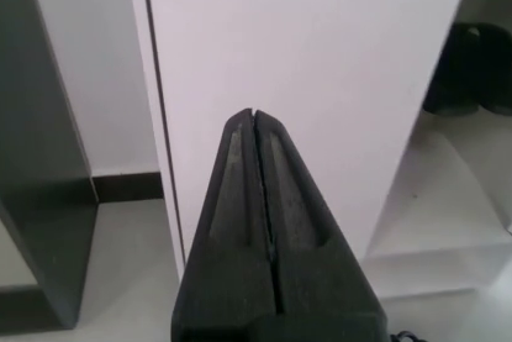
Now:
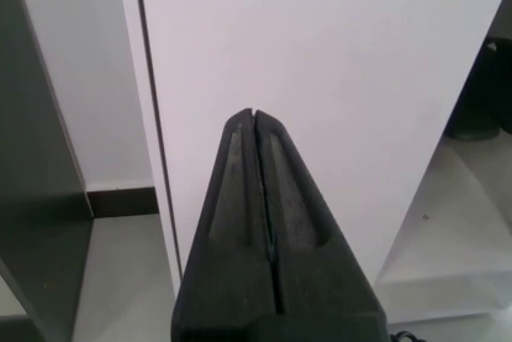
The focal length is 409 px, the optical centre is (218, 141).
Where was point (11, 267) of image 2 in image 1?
[25, 238]
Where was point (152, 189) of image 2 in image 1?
[157, 175]
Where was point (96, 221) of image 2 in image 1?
[101, 206]
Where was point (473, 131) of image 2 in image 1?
[452, 106]
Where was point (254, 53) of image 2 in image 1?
[247, 30]
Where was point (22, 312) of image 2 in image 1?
[34, 282]
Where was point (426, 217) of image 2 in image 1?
[415, 196]
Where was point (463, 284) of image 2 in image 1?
[451, 260]
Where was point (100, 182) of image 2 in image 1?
[106, 167]
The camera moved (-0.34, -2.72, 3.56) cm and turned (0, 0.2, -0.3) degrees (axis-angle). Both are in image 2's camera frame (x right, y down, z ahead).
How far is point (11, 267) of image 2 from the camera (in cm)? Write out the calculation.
Same point in image 1: (25, 238)
Lens distortion: small
With the camera's turn undone = (25, 238) rotated by (0, -0.2, 0.3) degrees = (23, 237)
Parallax in y = 237 - 267 = -30 px
Pixels from centre = 237 - 141 = 96 px
Depth = (focal length * move down - pixels from centre * move ahead) / parallax = (409 * (-2.72) - 96 * 3.56) / (-30) = (-1112.48 - 341.76) / (-30) = -1454.24 / (-30) = 48.5 cm
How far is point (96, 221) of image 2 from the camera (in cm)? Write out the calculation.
Same point in image 1: (101, 206)
Lens distortion: small
With the camera's turn undone = (101, 206) rotated by (0, -0.2, 0.3) degrees = (99, 205)
Parallax in y = 205 - 221 = -16 px
Pixels from centre = 205 - 141 = 64 px
Depth = (focal length * move down - pixels from centre * move ahead) / parallax = (409 * (-2.72) - 64 * 3.56) / (-16) = (-1112.48 - 227.84) / (-16) = -1340.32 / (-16) = 83.8 cm
